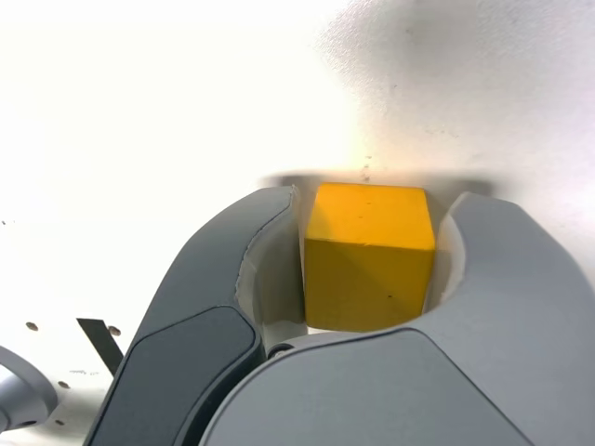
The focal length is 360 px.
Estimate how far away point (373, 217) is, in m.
0.12
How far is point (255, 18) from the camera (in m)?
0.12
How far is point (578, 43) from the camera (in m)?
0.10
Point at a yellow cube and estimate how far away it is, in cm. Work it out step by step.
Location: (368, 255)
Edges: (304, 254), (432, 262)
Size in the image = √((432 − 304)² + (262 − 254)²) = 128 px
True size ≈ 3.9 cm
Distance from the camera = focal length × true size / size in the image = 360 × 3.9 / 128 = 11.0 cm
